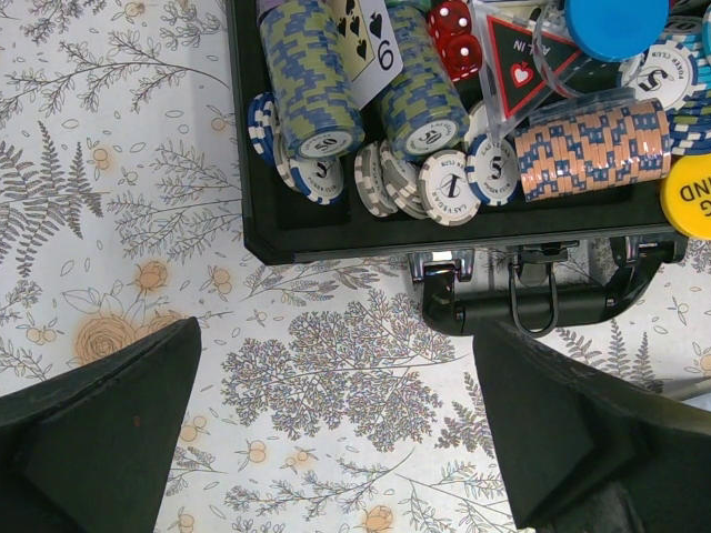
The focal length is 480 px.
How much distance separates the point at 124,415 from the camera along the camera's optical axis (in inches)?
3.79

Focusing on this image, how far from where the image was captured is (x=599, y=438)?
0.256 ft

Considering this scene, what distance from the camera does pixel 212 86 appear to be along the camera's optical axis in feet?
0.992

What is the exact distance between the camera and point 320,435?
0.314 meters

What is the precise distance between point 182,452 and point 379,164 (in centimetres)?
22.5

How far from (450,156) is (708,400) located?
9.35 inches

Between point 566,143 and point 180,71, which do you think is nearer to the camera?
point 566,143

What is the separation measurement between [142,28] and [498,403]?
308mm

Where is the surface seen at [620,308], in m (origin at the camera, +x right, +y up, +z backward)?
(0.164, -0.026, -0.297)

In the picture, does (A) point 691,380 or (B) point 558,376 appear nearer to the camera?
(B) point 558,376

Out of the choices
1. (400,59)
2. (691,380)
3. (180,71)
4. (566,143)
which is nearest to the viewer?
(400,59)

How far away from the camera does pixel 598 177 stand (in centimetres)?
23.9

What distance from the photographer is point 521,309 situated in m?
0.292

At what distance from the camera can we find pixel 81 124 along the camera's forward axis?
0.986ft

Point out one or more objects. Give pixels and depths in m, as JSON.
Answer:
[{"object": "open black chip case", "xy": [251, 167], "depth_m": 0.253}]

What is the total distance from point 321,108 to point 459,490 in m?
0.258

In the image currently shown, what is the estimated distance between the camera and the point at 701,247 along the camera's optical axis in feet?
1.043

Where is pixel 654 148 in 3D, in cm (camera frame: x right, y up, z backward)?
(14.0, 5.5, -22.5)
